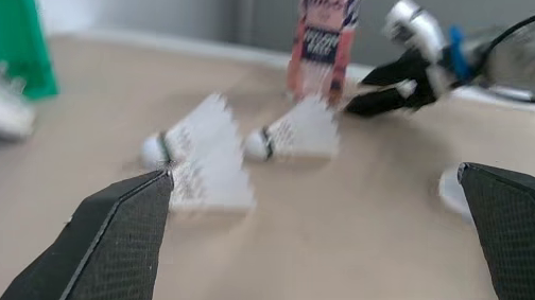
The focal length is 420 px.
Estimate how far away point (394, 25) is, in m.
0.460
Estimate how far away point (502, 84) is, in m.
0.414
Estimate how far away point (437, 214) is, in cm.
32.0
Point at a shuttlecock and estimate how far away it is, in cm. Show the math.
Position in the image: (305, 134)
Opposite edges: (257, 130), (335, 126)
Span in pixels = √((335 - 257)² + (130 - 126)²) = 78 px
Actual span ≈ 7.3 cm
Depth = focal length × actual span / span in pixels = 420 × 7.3 / 78 = 39.3 cm
